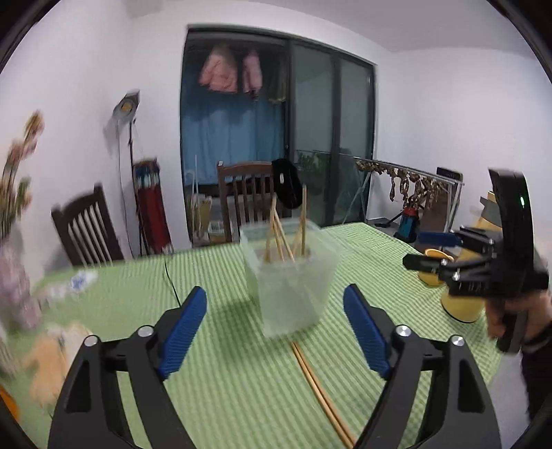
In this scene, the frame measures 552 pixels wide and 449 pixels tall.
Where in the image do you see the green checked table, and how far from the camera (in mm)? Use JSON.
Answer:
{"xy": [224, 380], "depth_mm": 283}

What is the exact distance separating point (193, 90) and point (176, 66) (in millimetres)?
1180

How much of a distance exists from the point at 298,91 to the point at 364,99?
96.9 centimetres

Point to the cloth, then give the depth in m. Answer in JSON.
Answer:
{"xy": [270, 391], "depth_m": 0.268}

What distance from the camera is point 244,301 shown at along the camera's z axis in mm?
470

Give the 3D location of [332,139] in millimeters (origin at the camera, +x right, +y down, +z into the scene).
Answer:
(692, -1097, 2272)

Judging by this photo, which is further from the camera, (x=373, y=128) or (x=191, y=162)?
(x=191, y=162)

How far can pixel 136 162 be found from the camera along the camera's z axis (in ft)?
4.40

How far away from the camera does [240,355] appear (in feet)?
1.10

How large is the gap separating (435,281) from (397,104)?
2769 millimetres

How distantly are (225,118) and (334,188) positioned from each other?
1.87 meters

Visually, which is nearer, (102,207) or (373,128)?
(102,207)

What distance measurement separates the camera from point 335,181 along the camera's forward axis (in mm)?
2523

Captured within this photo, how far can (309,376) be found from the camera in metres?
0.29

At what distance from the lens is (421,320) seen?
380 millimetres

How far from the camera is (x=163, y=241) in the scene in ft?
5.38

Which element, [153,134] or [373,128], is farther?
[373,128]

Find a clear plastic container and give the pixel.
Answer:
(290, 276)

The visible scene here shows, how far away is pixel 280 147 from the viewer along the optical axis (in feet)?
10.14

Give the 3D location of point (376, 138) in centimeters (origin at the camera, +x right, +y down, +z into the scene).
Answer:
(136.4, -124.6, 238.0)
